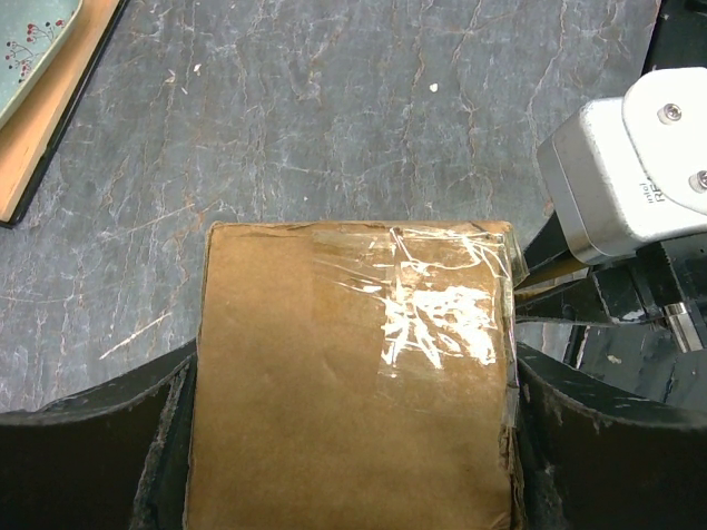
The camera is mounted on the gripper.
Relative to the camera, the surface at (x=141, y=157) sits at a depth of thirty-seven centimetres.
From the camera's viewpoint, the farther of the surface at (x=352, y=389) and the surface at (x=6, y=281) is the surface at (x=6, y=281).
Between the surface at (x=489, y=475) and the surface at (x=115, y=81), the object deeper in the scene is the surface at (x=115, y=81).
